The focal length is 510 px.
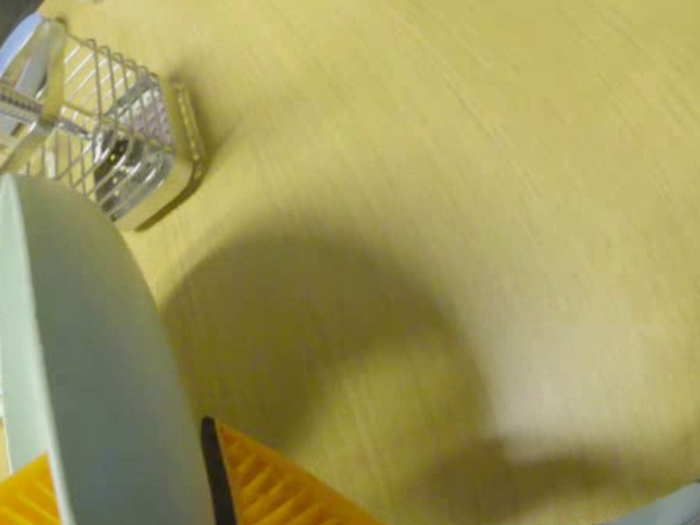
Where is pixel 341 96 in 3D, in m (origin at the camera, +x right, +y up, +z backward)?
(0.000, 0.084, -0.220)

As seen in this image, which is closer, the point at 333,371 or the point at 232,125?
the point at 333,371

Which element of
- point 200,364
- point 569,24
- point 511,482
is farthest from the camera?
point 200,364

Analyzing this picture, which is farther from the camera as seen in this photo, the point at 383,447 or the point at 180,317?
the point at 180,317

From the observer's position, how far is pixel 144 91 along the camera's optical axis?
26.1 cm

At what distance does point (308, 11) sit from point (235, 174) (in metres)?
0.110

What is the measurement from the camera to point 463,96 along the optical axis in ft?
0.611

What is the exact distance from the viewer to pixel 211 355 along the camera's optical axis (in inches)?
8.85

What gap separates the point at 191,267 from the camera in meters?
0.246

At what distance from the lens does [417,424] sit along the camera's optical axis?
0.167 meters

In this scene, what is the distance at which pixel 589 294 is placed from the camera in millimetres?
147

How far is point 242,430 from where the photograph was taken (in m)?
0.204

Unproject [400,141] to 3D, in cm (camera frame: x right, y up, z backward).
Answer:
(2.2, 5.3, -19.8)

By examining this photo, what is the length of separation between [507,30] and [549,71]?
29mm

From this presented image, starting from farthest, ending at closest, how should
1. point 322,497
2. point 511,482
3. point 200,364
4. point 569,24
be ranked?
1. point 200,364
2. point 569,24
3. point 511,482
4. point 322,497

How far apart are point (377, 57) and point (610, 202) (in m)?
0.126

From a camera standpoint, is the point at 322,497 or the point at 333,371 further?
the point at 333,371

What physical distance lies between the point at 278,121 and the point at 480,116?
10.3cm

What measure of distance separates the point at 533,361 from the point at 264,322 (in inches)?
4.45

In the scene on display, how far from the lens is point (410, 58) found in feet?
0.666

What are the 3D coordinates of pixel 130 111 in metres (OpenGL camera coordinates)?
(-0.122, 0.101, -0.263)

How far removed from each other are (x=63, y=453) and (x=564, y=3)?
8.84 inches

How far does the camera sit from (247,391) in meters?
0.208
